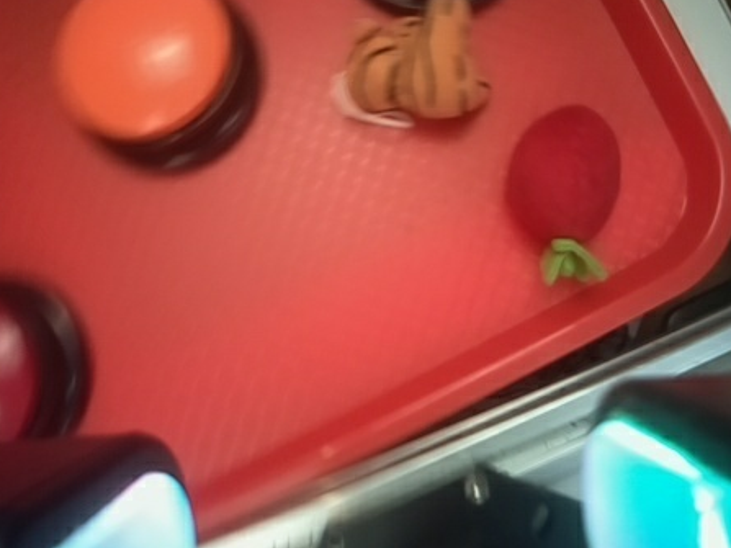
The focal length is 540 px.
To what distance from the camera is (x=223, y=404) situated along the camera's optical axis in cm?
24.1

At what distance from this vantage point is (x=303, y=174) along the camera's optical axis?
0.245 m

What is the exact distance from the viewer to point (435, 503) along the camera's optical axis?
0.201m

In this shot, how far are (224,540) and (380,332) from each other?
109 mm

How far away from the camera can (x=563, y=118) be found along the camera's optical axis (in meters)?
0.206

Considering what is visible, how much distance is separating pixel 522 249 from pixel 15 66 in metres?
0.255

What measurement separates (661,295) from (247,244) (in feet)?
0.597

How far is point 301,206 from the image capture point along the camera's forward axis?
244mm

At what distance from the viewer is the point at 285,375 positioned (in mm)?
240

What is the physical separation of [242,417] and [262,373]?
2.1 centimetres

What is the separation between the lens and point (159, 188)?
0.247 meters

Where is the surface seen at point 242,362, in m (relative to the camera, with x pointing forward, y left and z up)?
(0.242, 0.054, -0.039)

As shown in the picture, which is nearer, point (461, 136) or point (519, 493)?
point (519, 493)

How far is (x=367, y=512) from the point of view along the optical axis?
0.681 feet

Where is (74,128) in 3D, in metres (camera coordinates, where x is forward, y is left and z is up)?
(0.251, 0.136, 0.068)

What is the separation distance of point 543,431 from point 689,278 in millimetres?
92

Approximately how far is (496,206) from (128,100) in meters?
0.160

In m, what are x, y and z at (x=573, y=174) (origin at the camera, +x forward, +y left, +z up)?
(0.200, -0.079, 0.038)

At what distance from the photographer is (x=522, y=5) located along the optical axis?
0.806 feet

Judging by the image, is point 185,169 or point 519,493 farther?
point 185,169

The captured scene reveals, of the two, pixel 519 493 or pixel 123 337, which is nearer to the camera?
pixel 519 493
